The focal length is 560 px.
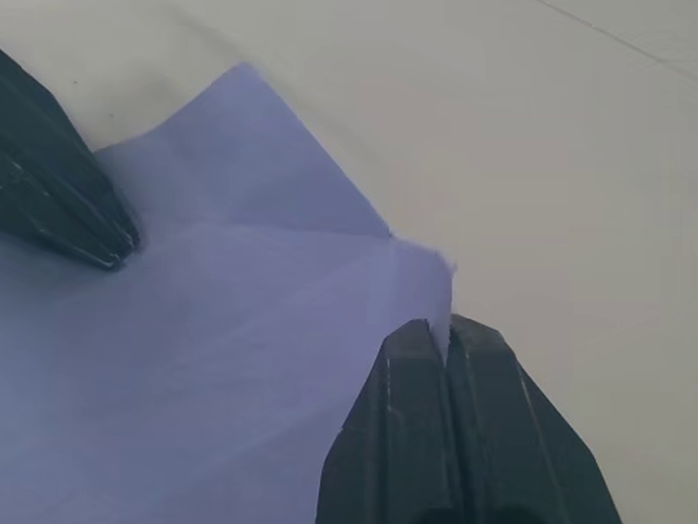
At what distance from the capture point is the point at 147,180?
5.81 inches

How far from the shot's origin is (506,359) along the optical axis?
0.073 metres

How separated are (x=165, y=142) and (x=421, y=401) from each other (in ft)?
0.378

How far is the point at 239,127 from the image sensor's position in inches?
6.09

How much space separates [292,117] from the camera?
158 millimetres

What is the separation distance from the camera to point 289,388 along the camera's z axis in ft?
0.364

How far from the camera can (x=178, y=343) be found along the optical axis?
122 millimetres

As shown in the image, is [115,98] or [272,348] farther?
[115,98]

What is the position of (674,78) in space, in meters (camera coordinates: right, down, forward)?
(0.114, -0.065, 0.188)

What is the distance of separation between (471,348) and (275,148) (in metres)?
0.090

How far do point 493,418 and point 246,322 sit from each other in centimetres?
7.0

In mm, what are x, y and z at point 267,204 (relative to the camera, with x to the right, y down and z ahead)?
(-19, -14, 135)

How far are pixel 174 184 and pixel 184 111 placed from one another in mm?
30

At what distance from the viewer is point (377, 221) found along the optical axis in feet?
0.421

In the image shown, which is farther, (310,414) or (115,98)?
(115,98)

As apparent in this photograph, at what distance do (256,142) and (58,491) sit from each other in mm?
90

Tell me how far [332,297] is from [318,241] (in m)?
0.014

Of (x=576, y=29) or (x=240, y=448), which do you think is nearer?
(x=240, y=448)

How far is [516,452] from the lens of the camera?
6.0 centimetres

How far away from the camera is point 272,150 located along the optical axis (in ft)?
0.480

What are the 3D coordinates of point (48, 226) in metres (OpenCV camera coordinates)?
(-0.067, -0.008, 0.130)
